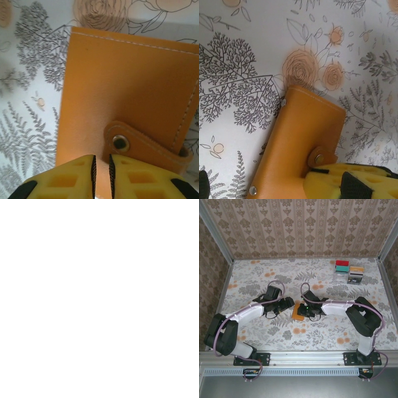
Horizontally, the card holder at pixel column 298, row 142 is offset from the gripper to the right.
